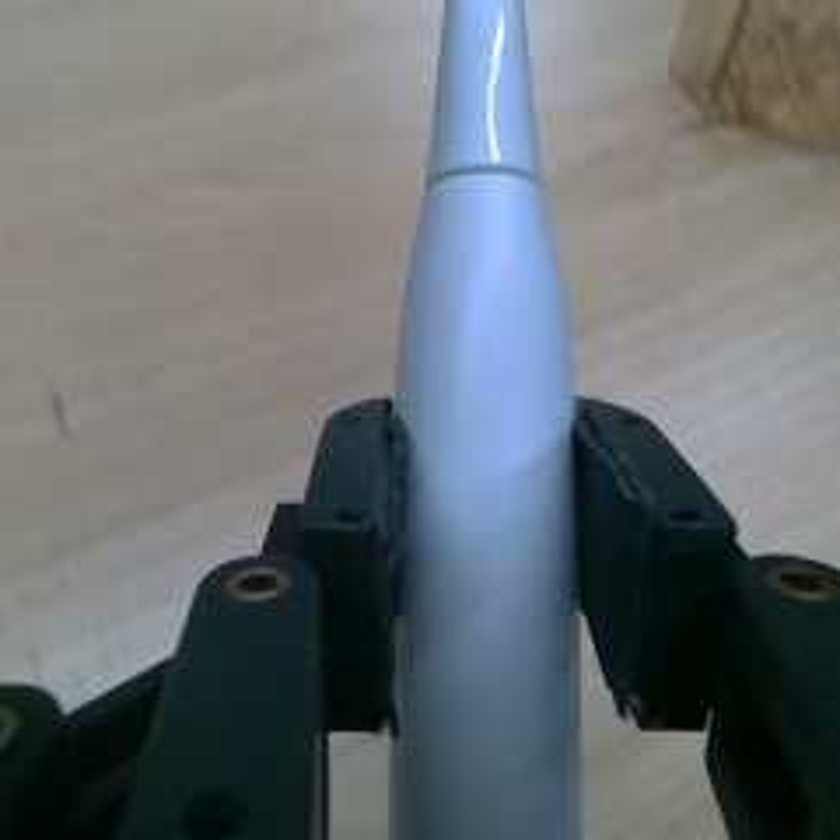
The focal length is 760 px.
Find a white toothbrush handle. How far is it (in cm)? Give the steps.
Location: (484, 435)
Edges: (404, 420), (572, 420)
Apparent size = 572 − 404 = 168 px
Real size ≈ 2.0 cm
Distance from the camera = focal length × real size ÷ apparent size = 760 × 2.0 ÷ 168 = 9.0 cm
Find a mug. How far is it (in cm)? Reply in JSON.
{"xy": [827, 57], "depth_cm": 23.8}
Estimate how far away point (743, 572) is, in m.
0.071
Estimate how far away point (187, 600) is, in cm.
19.3
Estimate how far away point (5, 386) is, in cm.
21.6
